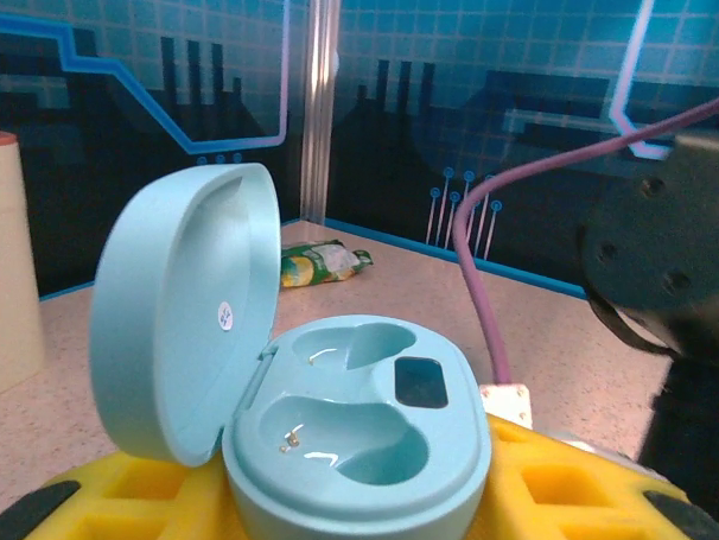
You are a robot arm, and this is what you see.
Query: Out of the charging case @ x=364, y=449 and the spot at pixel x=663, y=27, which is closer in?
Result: the charging case @ x=364, y=449
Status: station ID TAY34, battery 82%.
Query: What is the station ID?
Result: TAY34
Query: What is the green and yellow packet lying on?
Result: It is lying on the speckled pale countertop.
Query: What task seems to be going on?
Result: The gripper seems to be holding or handling an open, empty earbud case.
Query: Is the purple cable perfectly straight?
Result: No, the purple cable is curved.
